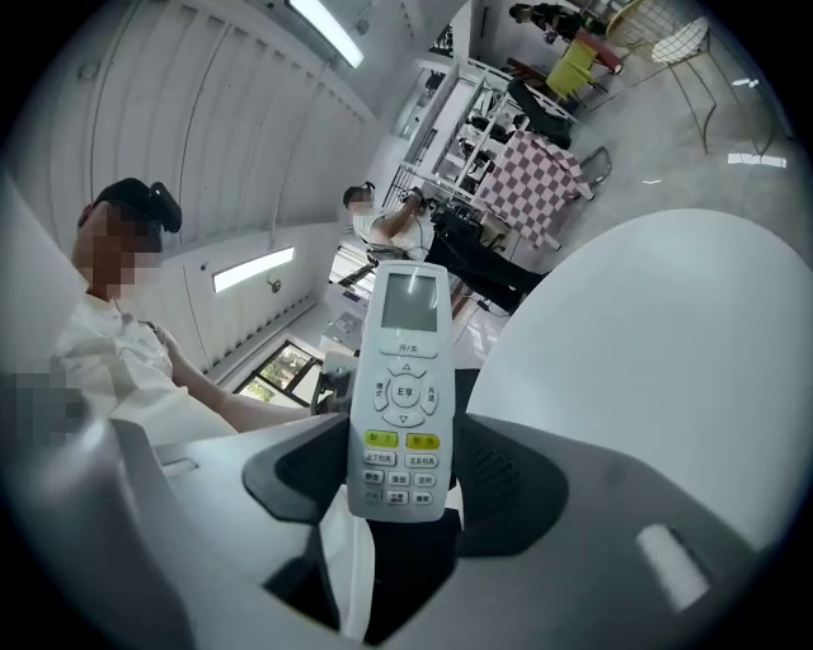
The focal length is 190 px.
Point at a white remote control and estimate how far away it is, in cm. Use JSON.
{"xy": [402, 411], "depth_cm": 8.8}
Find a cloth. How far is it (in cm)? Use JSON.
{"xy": [535, 177], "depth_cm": 104.5}
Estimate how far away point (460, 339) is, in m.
2.442
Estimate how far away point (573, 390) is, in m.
0.180
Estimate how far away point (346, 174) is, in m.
2.905
